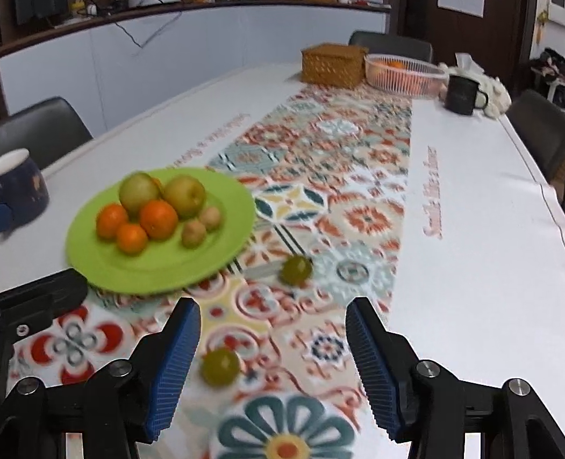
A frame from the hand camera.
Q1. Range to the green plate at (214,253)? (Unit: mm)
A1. 315 mm

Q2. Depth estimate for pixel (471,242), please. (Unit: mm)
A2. 355 mm

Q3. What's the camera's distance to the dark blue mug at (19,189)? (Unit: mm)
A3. 335 mm

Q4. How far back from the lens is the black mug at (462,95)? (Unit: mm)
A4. 709 mm

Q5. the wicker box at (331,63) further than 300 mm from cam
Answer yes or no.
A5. Yes

